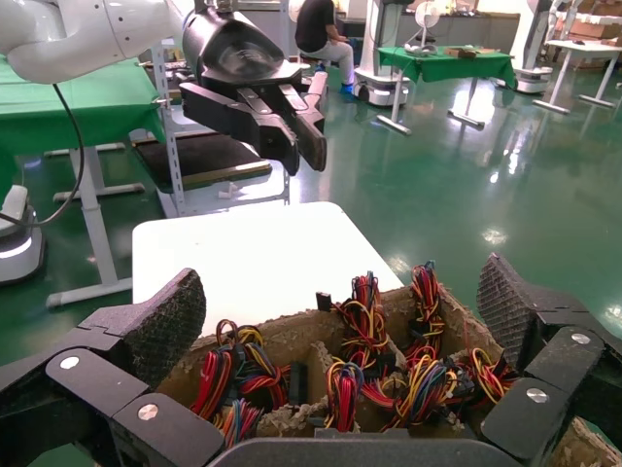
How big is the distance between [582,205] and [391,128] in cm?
159.9

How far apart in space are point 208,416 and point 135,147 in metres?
2.06

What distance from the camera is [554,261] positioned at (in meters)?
2.07

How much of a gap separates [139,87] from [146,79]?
10.0cm

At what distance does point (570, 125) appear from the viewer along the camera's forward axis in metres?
3.69

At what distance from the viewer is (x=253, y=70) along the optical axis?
329 millimetres

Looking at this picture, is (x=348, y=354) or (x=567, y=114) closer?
(x=348, y=354)

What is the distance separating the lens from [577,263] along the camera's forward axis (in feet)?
6.77

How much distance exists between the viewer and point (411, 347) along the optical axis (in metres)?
0.51

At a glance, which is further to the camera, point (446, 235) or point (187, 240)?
point (446, 235)

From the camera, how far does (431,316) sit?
1.688 ft

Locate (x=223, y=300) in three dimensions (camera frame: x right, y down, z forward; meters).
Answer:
(-0.181, 0.137, 0.868)

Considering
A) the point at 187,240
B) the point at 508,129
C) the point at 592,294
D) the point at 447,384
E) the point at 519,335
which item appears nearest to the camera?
the point at 519,335

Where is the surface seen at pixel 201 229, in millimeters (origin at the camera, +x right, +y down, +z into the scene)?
(-286, -11, 1106)

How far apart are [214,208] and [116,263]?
63.8cm

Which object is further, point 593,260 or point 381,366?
point 593,260

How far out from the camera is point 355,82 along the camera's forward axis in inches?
159.45

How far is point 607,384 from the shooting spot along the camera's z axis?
0.09 metres

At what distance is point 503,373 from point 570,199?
260.5 centimetres

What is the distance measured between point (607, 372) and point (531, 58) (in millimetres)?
5313

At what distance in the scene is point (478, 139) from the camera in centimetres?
340.8

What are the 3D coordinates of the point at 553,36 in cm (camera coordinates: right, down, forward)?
(258.8, -210.4, 452.5)

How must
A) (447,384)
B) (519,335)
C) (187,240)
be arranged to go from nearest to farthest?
1. (519,335)
2. (447,384)
3. (187,240)
